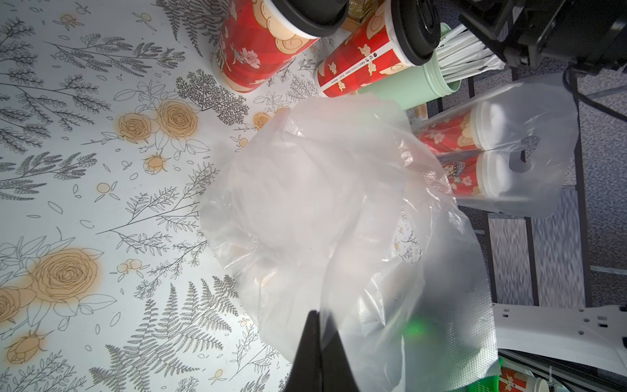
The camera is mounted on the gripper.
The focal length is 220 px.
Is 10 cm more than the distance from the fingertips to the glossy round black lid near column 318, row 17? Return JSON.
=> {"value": false}
